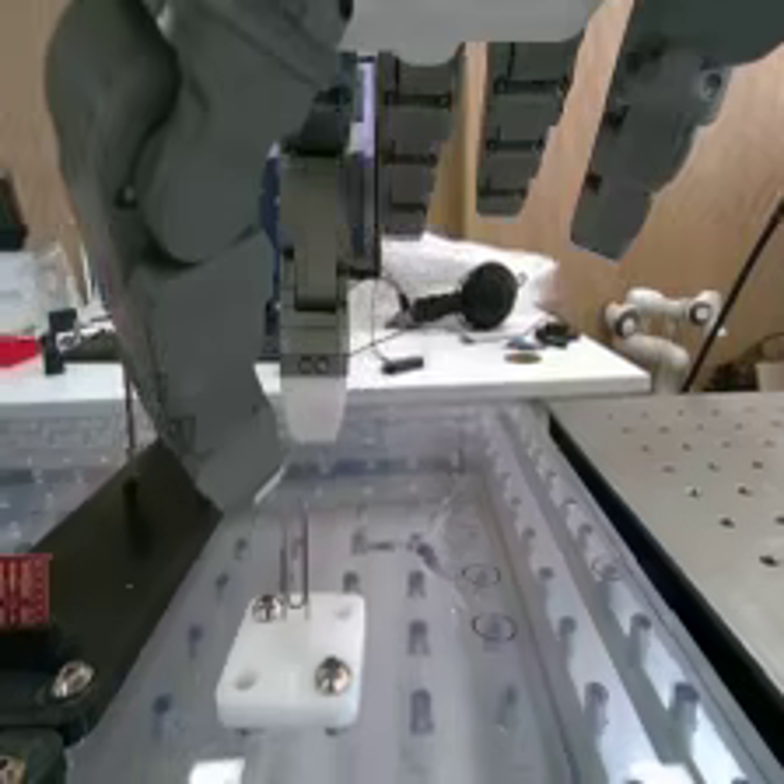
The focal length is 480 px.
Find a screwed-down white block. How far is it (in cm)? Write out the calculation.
Position in the image: (299, 666)
Opposite edges: (229, 663), (362, 663)
Span in pixels = 362 - 229 = 133 px
Physical span ≈ 3.8 cm
Depth = focal length * physical span / span in pixels = 480 * 3.8 / 133 = 13.7 cm
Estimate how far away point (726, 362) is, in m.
2.507
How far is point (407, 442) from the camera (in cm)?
29.5
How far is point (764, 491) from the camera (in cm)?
22.8
